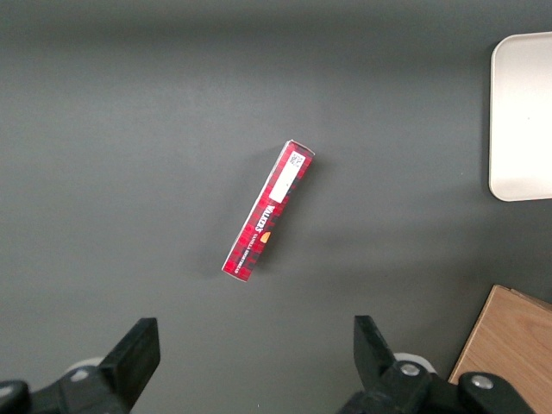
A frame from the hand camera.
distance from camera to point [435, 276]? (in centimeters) Looks like 57.5 centimeters.
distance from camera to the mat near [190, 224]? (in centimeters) Looks like 56.2 centimeters.
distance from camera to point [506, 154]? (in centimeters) Looks like 54.7 centimeters.
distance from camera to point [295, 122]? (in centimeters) Looks like 53.7 centimeters.
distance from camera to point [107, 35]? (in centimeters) Looks like 51.7 centimeters.
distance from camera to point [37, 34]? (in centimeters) Looks like 51.6 centimeters.
